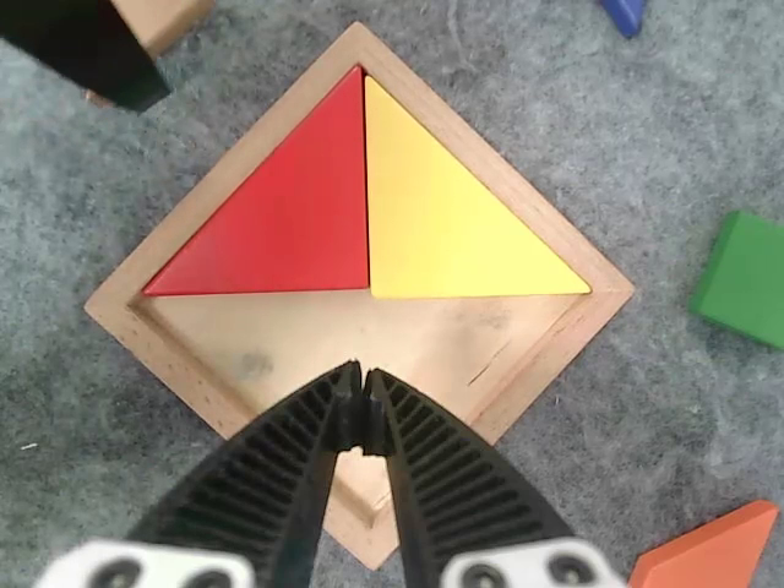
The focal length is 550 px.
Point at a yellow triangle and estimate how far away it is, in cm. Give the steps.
Pixel: (447, 239)
Edges: (373, 293), (479, 182)
Size in the image = √((479 − 373)² + (293 − 182)²) = 153 px
Physical size ≈ 4.8 cm
Distance from the camera = focal length × physical size / size in the image = 550 × 4.8 / 153 = 17.3 cm
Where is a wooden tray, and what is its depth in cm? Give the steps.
Pixel: (235, 352)
Edges: (219, 163), (501, 433)
Size in the image = √((501 − 219)² + (433 − 163)²) = 390 px
Physical size ≈ 12.1 cm
Distance from the camera = focal length × physical size / size in the image = 550 × 12.1 / 390 = 17.1 cm
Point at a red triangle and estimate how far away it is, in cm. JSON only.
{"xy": [289, 232], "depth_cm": 17.0}
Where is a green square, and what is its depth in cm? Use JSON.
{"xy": [739, 294], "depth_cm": 17.6}
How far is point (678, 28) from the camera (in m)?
0.184
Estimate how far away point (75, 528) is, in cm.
17.7
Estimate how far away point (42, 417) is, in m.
0.176
